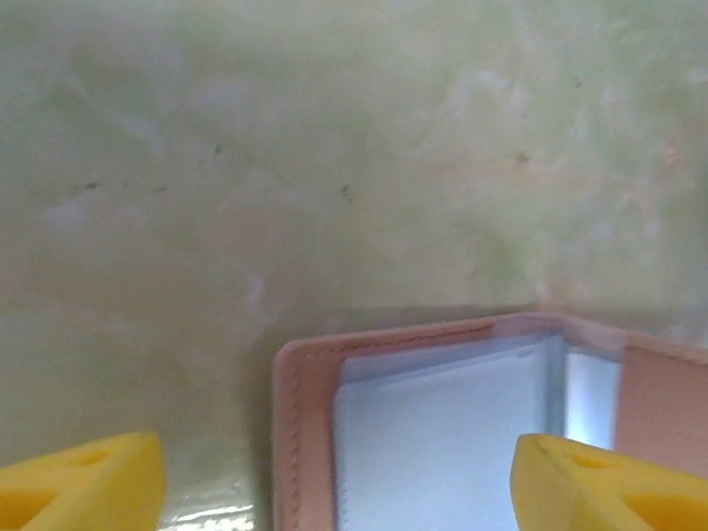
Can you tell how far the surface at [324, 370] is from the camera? approx. 113 millimetres
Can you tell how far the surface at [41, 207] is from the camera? approx. 86 millimetres
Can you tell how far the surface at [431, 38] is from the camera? approx. 123 millimetres
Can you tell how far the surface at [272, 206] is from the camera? approx. 106 millimetres
